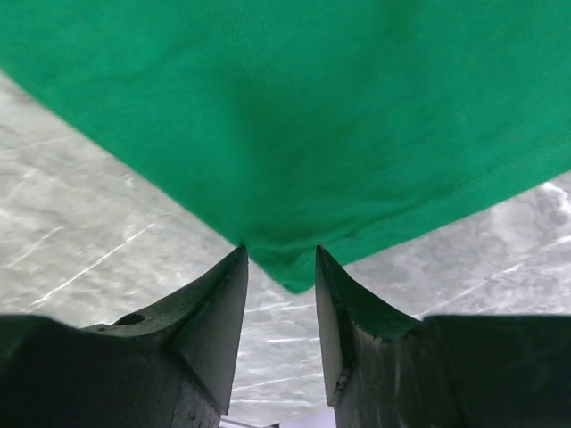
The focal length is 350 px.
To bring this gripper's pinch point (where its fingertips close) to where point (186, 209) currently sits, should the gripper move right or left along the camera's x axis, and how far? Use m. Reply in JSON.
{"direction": "left", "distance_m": 0.036}

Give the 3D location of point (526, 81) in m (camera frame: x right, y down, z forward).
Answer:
(0.074, -0.041, 0.109)

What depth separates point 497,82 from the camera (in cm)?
10.9

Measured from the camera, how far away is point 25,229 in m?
0.14

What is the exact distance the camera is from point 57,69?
93mm

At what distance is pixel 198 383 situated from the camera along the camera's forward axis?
77 mm

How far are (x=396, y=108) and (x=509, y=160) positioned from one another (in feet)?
0.18

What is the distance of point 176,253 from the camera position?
15.6 centimetres

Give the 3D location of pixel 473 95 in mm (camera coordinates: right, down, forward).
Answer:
(58, -37, 111)

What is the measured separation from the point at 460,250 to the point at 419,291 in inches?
1.54

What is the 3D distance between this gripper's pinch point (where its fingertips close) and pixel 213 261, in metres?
0.04

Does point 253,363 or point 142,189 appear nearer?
point 142,189

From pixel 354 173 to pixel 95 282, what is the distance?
0.13 meters

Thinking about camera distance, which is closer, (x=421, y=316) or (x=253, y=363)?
(x=421, y=316)

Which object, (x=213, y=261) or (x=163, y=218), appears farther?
(x=213, y=261)

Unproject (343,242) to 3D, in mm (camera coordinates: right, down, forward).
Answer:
(23, 14, 160)

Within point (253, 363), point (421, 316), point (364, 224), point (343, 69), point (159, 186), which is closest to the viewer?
point (343, 69)

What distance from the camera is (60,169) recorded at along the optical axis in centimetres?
11.7

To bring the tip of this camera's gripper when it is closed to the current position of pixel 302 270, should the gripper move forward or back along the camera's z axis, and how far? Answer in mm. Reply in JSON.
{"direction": "forward", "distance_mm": 25}

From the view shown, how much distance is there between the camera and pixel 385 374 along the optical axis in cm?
4.8

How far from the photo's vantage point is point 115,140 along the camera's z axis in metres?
0.11

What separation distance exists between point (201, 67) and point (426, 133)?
76 mm

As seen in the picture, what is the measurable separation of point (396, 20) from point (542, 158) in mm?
86

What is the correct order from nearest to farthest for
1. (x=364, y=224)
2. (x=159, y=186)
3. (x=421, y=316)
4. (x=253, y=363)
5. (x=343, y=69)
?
1. (x=343, y=69)
2. (x=159, y=186)
3. (x=364, y=224)
4. (x=421, y=316)
5. (x=253, y=363)

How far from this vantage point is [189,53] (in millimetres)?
95

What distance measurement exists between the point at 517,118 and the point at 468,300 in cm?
14.0

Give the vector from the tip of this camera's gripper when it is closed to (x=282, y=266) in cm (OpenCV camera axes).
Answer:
(0.0, 0.7, 2.0)
